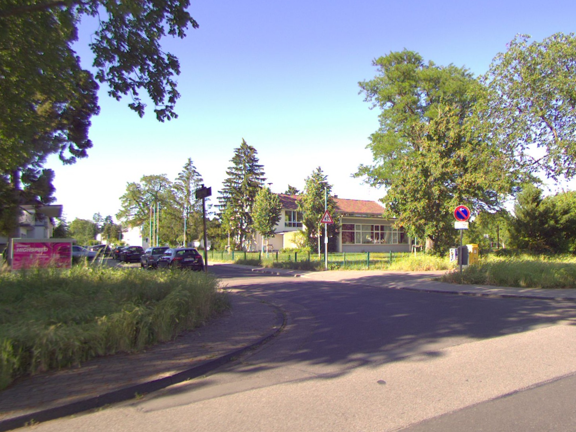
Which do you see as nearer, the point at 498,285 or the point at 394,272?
the point at 498,285

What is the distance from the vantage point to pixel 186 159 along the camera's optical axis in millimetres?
63221

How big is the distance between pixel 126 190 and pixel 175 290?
73.1 metres

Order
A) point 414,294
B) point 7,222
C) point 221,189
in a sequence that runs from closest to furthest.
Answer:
point 414,294
point 7,222
point 221,189

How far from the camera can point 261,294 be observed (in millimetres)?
11565

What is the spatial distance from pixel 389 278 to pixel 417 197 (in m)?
8.83

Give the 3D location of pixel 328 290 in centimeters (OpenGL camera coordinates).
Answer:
(125, -219, -1182)

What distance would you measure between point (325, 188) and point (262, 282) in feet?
58.3

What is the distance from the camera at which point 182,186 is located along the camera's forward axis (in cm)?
6280

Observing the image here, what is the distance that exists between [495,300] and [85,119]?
1802cm

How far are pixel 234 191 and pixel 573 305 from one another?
5859 cm

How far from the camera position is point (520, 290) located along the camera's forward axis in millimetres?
11091

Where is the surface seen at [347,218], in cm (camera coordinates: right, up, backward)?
(726, -37, -4668)

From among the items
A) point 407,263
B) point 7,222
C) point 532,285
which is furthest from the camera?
point 407,263

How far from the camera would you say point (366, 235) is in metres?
48.5

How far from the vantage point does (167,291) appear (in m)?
6.83

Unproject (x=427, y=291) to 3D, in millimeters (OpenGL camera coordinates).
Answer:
(4196, -2182, -11371)

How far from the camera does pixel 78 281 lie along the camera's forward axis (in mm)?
8407

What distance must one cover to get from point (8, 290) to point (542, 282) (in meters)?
14.5

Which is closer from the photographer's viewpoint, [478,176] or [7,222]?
[7,222]

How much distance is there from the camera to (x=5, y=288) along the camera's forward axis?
758 centimetres

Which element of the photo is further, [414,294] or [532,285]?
[532,285]

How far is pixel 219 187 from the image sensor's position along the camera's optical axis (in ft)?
219
